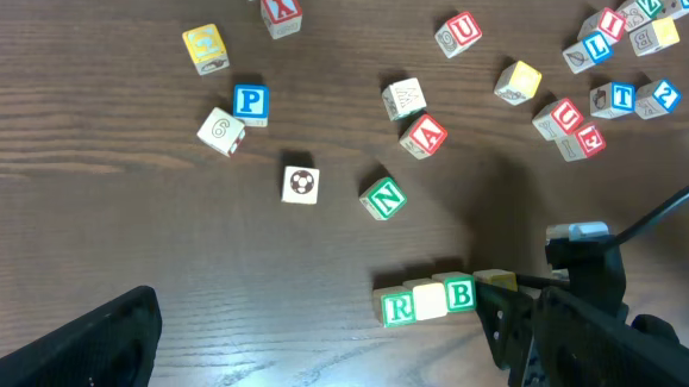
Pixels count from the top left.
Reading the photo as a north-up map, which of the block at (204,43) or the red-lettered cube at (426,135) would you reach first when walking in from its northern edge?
The block
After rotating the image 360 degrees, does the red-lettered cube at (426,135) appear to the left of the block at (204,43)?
No
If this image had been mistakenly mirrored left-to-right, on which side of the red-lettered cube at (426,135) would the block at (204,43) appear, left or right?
Right
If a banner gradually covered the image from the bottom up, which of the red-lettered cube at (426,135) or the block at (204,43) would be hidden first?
The red-lettered cube
